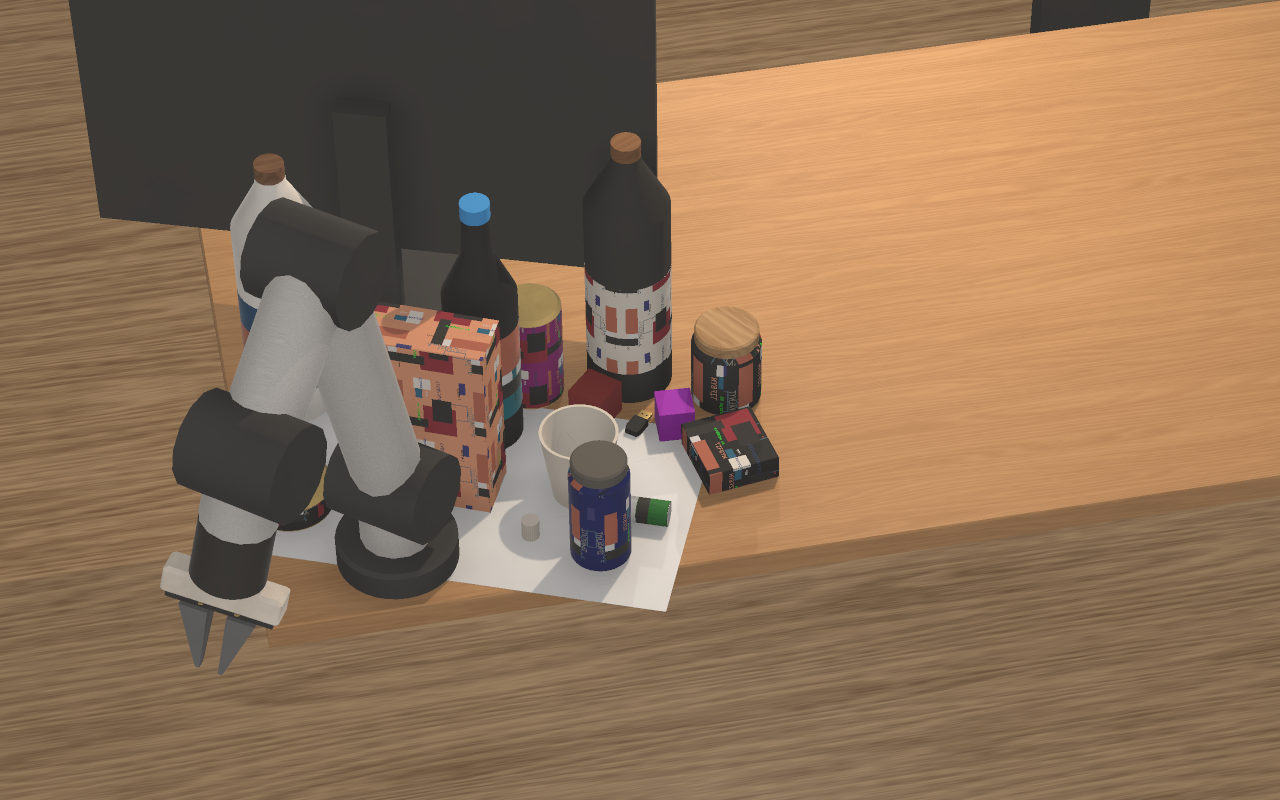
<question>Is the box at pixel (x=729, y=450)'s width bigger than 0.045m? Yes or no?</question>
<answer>Yes.</answer>
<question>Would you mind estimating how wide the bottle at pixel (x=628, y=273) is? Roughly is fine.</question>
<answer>0.1m.</answer>
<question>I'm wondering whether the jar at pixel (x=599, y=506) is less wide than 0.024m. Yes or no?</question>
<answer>No.</answer>
